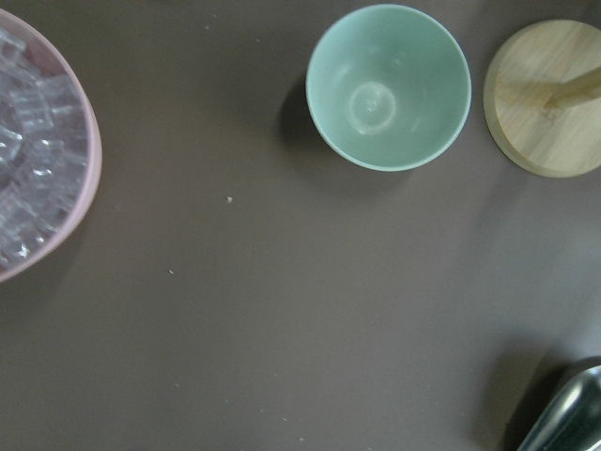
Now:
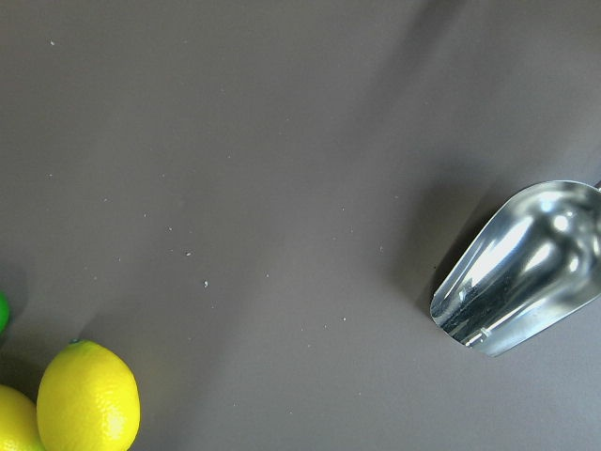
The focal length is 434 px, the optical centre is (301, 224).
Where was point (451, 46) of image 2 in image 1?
[506, 242]
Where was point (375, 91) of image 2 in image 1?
[447, 284]
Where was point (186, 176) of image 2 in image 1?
[296, 371]
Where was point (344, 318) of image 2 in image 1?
out of view
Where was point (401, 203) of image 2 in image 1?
[475, 375]
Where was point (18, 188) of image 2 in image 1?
[149, 396]
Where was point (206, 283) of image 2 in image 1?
out of view
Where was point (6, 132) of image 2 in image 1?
[135, 349]
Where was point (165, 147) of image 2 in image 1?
[276, 348]
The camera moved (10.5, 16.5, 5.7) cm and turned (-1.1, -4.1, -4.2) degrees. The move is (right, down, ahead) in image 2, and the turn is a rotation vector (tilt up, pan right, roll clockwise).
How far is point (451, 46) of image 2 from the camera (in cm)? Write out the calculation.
Same point in image 1: (506, 242)
Lens distortion: small
Corrected for the turn = (506, 242) rotated by (1.1, 4.1, 4.2) degrees = (543, 251)
Disparity in y = 251 - 46 = 205 px
Pixels from centre = 251 - 224 = 27 px
Depth = (focal length * move down - pixels from centre * move ahead) / disparity = (434 * 16.5 - 27 * 5.7) / 205 = (7161 - 153.9) / 205 = 7007.1 / 205 = 34.2 cm
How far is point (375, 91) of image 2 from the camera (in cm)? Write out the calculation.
Same point in image 1: (447, 284)
Lens distortion: small
Corrected for the turn = (447, 284) rotated by (1.1, 4.1, 4.2) degrees = (477, 289)
Disparity in y = 289 - 91 = 198 px
Pixels from centre = 289 - 224 = 65 px
Depth = (focal length * move down - pixels from centre * move ahead) / disparity = (434 * 16.5 - 65 * 5.7) / 198 = (7161 - 370.5) / 198 = 6790.5 / 198 = 34.3 cm
